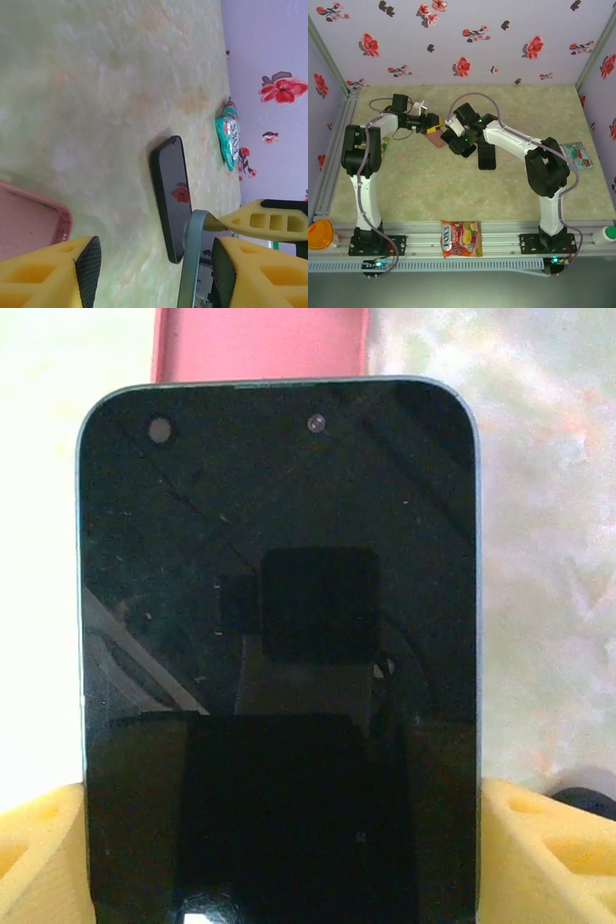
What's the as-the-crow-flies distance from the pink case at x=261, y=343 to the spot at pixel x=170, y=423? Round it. Around 0.12m
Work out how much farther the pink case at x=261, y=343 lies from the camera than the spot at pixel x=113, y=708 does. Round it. Around 0.10m
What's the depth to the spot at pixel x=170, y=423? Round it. Around 0.09m
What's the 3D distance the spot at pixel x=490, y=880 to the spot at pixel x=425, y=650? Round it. Around 0.04m
